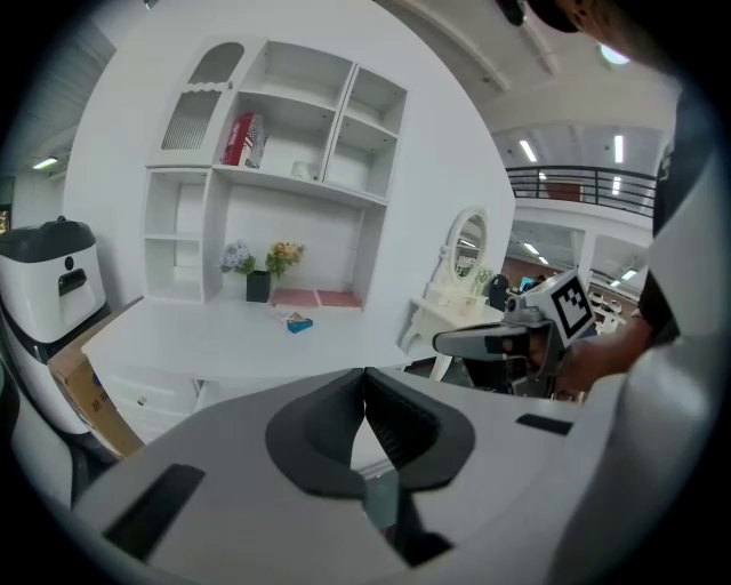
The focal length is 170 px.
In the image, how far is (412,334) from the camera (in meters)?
1.263

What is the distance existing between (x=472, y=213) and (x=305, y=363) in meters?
1.563

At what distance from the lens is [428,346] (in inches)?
62.89

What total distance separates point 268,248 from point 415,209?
0.904m

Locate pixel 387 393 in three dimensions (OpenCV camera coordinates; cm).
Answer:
(1.3, 5.6, 8.2)

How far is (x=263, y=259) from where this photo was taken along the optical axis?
2.606 ft

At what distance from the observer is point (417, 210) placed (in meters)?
1.051

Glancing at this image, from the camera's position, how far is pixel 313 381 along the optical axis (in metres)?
0.085

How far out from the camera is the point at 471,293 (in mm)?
1509

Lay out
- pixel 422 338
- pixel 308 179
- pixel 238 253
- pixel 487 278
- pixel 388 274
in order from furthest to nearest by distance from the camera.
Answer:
pixel 487 278, pixel 422 338, pixel 388 274, pixel 308 179, pixel 238 253

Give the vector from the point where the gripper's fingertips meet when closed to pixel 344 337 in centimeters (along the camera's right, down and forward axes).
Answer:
(-7.5, 12.5, 48.3)

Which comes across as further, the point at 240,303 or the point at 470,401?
the point at 240,303

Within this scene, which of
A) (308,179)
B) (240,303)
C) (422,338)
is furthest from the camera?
(422,338)

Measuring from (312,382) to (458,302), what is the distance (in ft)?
4.733

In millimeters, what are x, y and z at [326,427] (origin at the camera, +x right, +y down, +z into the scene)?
(-17, 66, 66)

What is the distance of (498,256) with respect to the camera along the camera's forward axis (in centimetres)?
167.8

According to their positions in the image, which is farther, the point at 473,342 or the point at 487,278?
the point at 487,278

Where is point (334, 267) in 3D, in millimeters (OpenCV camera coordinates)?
(-165, -110, 958)

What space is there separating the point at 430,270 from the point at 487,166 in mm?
1216

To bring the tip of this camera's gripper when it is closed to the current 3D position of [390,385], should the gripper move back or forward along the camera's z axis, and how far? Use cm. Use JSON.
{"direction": "back", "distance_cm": 2.8}

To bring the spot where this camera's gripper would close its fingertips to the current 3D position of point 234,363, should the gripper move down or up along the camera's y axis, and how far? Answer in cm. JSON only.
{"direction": "down", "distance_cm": 13.8}

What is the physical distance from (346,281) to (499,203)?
182.5 cm

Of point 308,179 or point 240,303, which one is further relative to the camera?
point 240,303

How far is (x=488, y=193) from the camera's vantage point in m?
1.319

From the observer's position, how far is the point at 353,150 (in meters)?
0.781

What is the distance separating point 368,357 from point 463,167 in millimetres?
1540

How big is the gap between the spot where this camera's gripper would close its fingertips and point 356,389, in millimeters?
20
